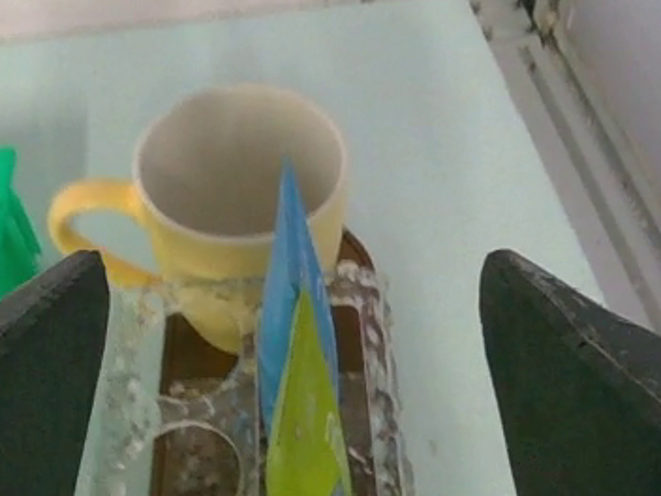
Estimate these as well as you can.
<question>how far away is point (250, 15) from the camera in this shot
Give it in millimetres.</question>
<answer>557 millimetres</answer>
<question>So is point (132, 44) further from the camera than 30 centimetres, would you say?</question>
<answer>yep</answer>
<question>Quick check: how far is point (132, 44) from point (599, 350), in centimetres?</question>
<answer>50.0 centimetres</answer>
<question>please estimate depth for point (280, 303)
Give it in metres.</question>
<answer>0.239 metres</answer>
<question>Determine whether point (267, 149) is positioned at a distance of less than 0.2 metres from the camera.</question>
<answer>nope</answer>
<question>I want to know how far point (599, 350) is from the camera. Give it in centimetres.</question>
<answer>9.9 centimetres</answer>
